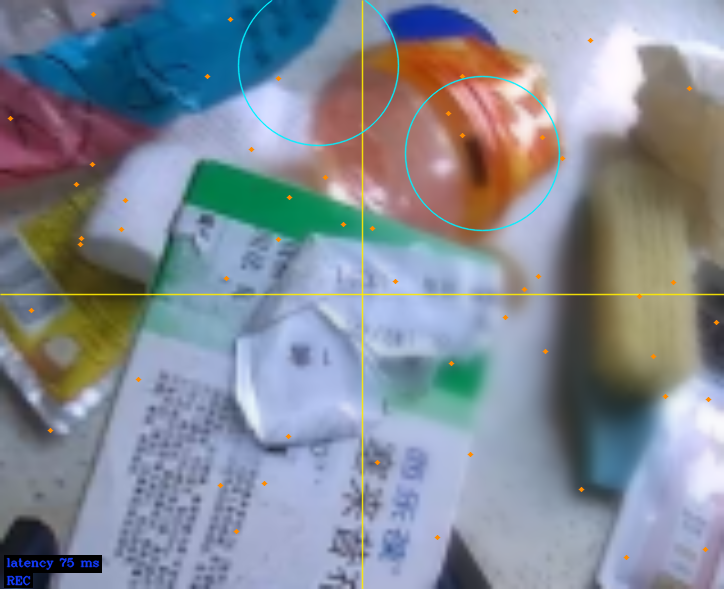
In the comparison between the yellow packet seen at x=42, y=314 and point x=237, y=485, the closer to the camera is point x=237, y=485.
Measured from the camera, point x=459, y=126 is 0.16 m away.
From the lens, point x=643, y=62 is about 0.25 m away.
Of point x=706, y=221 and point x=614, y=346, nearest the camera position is point x=614, y=346.
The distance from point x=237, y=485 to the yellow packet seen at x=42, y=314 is 0.11 m.
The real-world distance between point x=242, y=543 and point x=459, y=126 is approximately 0.12 m.
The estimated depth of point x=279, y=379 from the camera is 0.09 m.
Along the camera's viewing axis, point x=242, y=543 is 0.09 m out.
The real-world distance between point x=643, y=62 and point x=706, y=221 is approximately 0.07 m.
